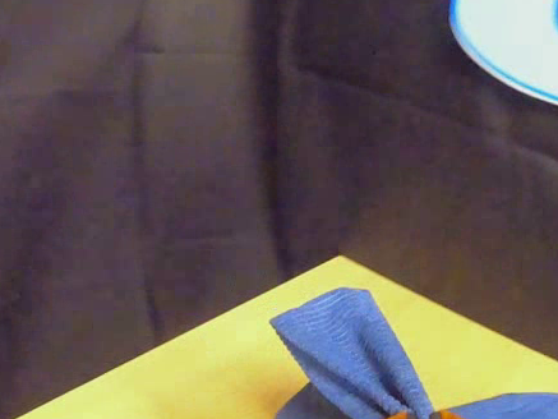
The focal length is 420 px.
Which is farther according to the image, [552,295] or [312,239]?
[312,239]

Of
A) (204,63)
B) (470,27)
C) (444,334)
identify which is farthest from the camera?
(204,63)

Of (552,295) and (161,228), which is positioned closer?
(552,295)

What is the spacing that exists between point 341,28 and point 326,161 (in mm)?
219

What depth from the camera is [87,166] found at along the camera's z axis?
596 millimetres

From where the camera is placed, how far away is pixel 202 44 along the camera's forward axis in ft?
1.956

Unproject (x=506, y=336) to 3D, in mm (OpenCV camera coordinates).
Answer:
(302, 195, 464)

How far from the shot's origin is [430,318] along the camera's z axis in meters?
0.499

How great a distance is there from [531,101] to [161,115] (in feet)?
1.717

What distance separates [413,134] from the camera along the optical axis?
0.477 meters

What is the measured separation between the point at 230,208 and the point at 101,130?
0.274 metres

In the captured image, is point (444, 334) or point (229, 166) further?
point (229, 166)

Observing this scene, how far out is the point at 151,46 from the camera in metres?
0.582

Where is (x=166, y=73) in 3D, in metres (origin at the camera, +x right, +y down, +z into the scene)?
(-0.193, -0.243, 0.606)

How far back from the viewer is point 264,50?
1.940ft

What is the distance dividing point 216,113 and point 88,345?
50.3cm

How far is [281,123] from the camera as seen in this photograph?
2.071 feet

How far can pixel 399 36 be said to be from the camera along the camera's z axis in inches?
17.25

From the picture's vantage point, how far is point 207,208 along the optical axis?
69.7cm

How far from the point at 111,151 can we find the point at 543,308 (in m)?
0.677

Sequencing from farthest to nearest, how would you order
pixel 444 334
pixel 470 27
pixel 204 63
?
pixel 204 63, pixel 444 334, pixel 470 27

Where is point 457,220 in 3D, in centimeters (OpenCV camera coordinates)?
(22.0, 1.2, 47.1)

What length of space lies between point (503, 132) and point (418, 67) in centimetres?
13.5
